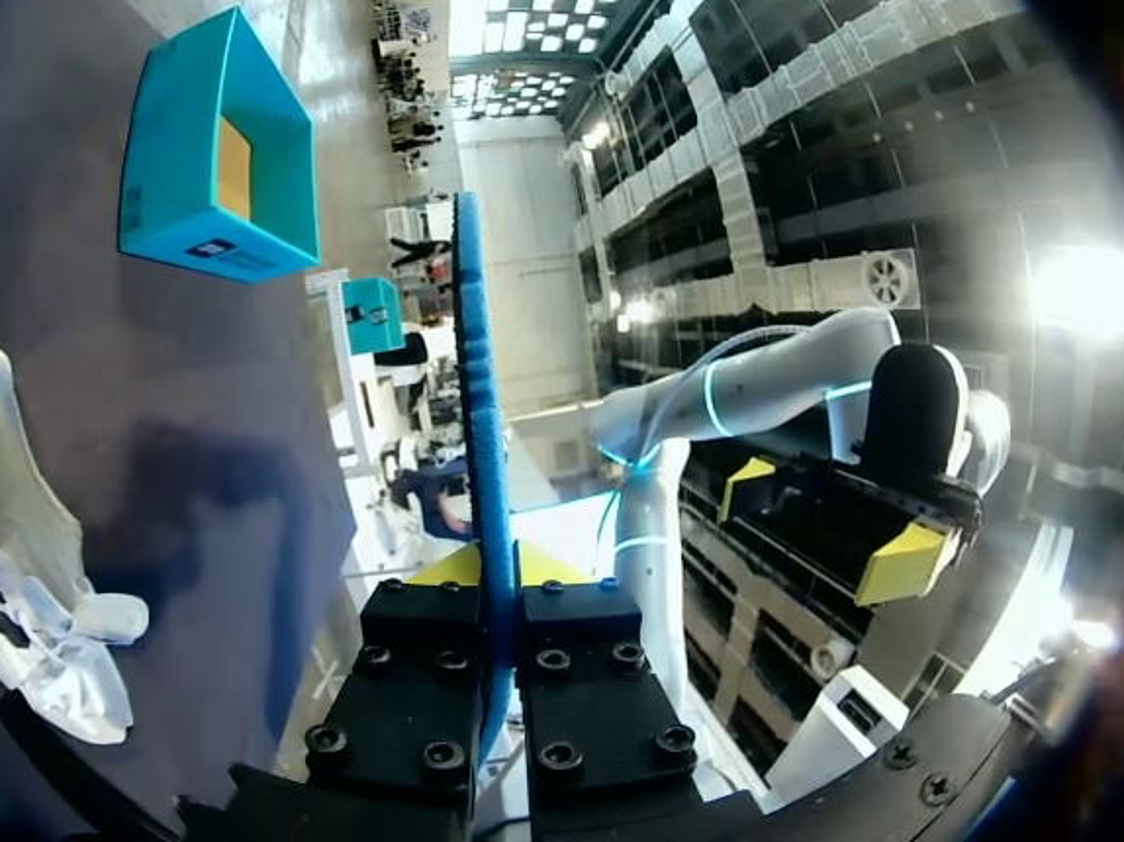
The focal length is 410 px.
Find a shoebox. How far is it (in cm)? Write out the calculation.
Position in the image: (373, 298)
Opposite edges: (368, 279), (378, 351)
Apparent span = √((378 − 368)² + (351 − 279)²) = 73 px
Actual span ≈ 27.8 cm
Distance from the camera = focal length × actual span ÷ apparent span = 410 × 27.8 ÷ 73 = 156.1 cm
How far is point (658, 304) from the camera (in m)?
7.855
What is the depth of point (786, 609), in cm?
479.3
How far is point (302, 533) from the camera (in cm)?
68.4
